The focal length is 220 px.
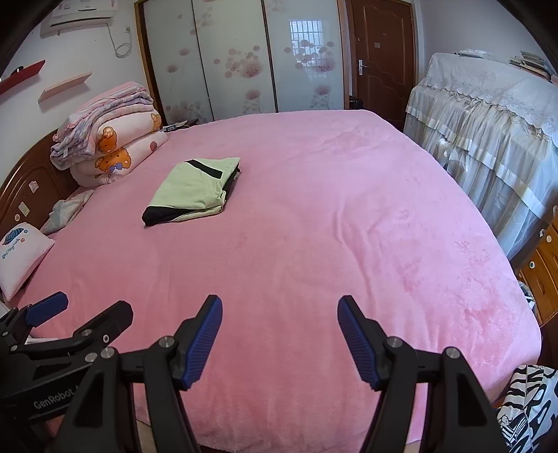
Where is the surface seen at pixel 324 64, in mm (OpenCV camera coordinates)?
(427, -1565, 1622)

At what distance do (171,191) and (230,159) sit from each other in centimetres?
22.7

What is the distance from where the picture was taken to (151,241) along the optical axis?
0.508 m

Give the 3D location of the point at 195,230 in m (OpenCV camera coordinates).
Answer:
(-0.207, 0.008, 0.511)

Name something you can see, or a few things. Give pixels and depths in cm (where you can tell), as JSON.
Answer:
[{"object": "pink bed cover", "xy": [314, 227], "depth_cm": 46.6}, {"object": "small pillow", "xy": [20, 252]}, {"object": "zebra-striped cloth", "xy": [527, 405]}]

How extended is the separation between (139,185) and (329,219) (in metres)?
0.821

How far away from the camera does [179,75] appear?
1697mm

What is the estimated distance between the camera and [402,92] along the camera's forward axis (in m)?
1.989

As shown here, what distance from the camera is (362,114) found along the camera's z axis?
1246 millimetres

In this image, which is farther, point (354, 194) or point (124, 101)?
point (124, 101)

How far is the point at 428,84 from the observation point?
44.71 inches

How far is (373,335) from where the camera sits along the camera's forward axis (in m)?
0.078

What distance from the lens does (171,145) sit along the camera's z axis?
1180 mm

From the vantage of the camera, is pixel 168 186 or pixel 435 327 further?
pixel 168 186

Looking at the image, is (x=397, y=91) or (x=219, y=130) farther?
(x=397, y=91)

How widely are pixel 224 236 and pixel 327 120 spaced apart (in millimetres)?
1003

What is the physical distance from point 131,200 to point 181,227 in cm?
39.9

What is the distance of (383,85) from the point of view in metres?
1.994
